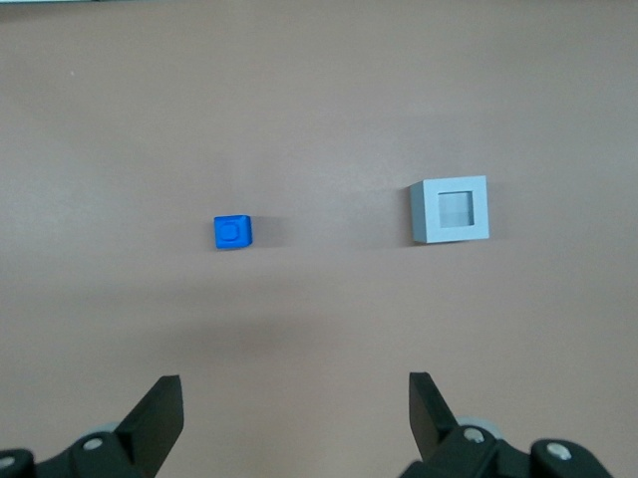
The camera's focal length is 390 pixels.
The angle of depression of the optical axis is 88°.
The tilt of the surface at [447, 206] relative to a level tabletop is 5°.
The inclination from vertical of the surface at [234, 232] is 88°.
